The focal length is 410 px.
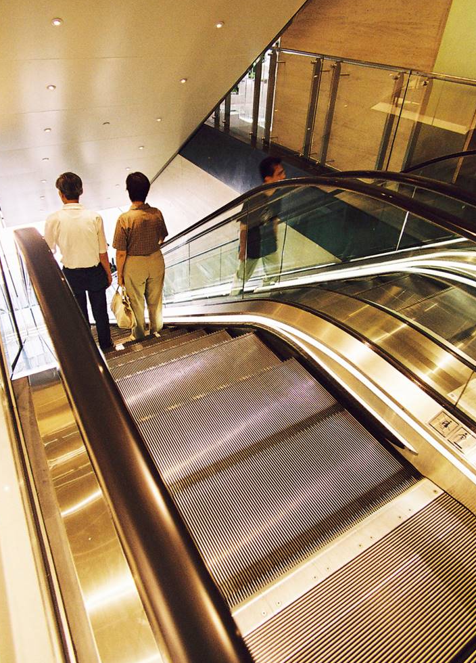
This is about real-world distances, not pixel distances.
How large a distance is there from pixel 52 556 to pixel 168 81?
21.5ft

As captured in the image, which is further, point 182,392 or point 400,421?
point 182,392

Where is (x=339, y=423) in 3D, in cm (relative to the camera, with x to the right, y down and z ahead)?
(58, 52, 234)

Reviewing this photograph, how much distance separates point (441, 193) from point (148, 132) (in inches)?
261

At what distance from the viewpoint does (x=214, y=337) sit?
3959mm

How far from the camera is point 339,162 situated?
6515 mm

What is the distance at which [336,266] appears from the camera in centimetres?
417

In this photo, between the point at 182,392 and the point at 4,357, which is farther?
the point at 182,392

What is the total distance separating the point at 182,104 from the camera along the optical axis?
7.20 meters

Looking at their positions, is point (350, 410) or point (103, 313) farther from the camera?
point (103, 313)

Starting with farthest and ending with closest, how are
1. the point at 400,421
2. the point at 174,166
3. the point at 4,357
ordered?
the point at 174,166 > the point at 400,421 > the point at 4,357

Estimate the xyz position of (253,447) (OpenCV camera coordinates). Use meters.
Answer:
(0.08, 0.62, 2.20)

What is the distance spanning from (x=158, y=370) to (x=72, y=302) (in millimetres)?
1671

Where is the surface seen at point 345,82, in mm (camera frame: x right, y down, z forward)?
(1528, -3550, 5900)

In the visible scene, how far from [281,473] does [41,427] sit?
43.1 inches

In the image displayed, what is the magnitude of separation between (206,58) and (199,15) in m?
1.14

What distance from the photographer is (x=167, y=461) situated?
206cm

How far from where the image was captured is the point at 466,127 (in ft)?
16.0

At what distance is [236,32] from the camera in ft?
17.8

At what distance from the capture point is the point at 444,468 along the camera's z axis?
6.60 ft

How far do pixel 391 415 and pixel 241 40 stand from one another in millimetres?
5647

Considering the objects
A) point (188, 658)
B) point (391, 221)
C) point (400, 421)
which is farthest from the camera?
point (391, 221)

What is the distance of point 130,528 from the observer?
2.54 feet
